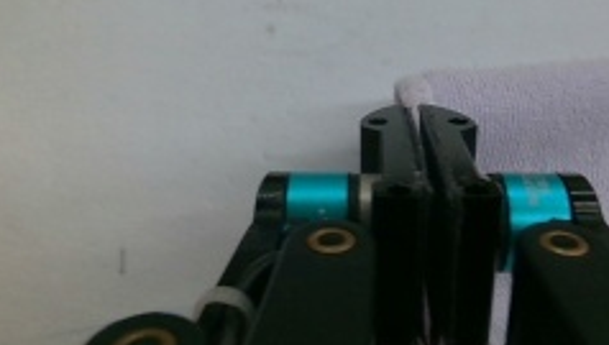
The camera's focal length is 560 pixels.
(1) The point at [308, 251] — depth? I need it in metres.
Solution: 0.070 metres
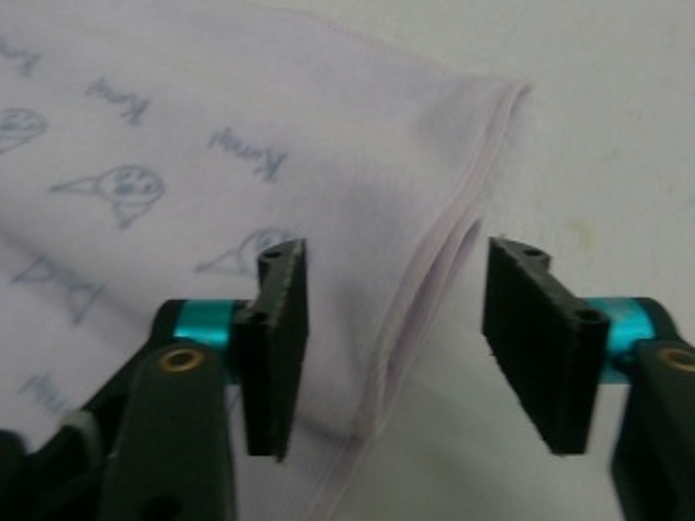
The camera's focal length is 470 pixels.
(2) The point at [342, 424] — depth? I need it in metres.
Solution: 0.107 metres
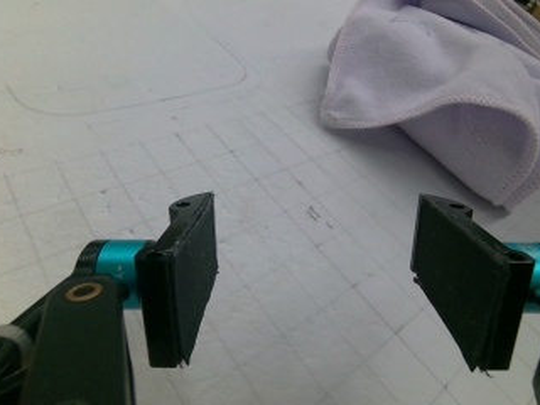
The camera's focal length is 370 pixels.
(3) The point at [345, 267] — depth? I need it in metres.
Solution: 0.158 metres
